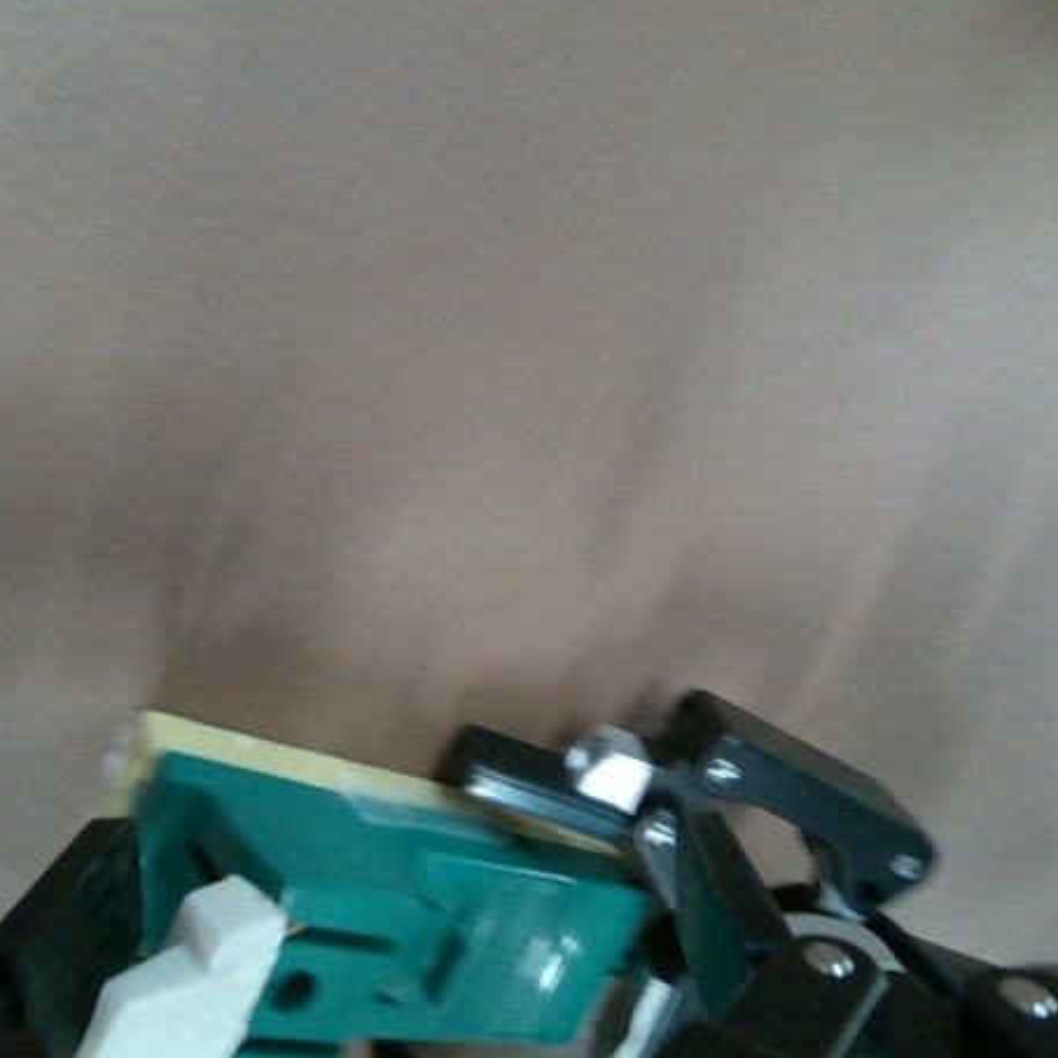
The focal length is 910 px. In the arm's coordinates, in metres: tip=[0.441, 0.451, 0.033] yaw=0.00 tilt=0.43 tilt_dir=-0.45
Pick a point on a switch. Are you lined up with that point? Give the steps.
Switch: at (468, 933)
Where the gripper would land: (349, 723)
Error right in the image ≈ 0.013 m
Error up in the image ≈ -0.034 m
Image right, in the arm's axes = (cos(yaw), sin(yaw)) = (cos(0.00), sin(0.00)) = (1.000, 0.000)
Image up, in the arm's axes = (-sin(yaw), cos(yaw)) = (0.000, 1.000)
Move = error right × image right + error up × image up = 0.013 × (1.000, 0.000) + (-0.034) × (0.000, 1.000) = (0.013, -0.034) m
Target = tip + move = (0.441, 0.451) + (0.013, -0.034) = (0.454, 0.417) m
Distance to move = √(0.013² + (-0.034)²) = 0.036 m
Lined up (within 0.02 m)? 0.036 ≥ 0.02, so no
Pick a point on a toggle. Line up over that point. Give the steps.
Toggle: at (183, 975)
Where the gripper would land: (349, 723)
Error right in the image ≈ -0.042 m
Error up in the image ≈ 0.006 m, after correcting for the viewing angle (in raw pixels, the point is below the landing spot)
Image right, in the arm's axes = (cos(yaw), sin(yaw)) = (cos(0.00), sin(0.00)) = (1.000, 0.000)
Image up, in the arm's axes = (-sin(yaw), cos(yaw)) = (0.000, 1.000)
Move = error right × image right + error up × image up = -0.042 × (1.000, 0.000) + 0.006 × (0.000, 1.000) = (-0.042, 0.006) m
Target = tip + move = (0.441, 0.451) + (-0.042, 0.006) = (0.399, 0.457) m
Distance to move = √((-0.042)² + 0.006²) = 0.042 m
Lined up before the move (within 0.02 m)? 0.042 ≥ 0.02, so no
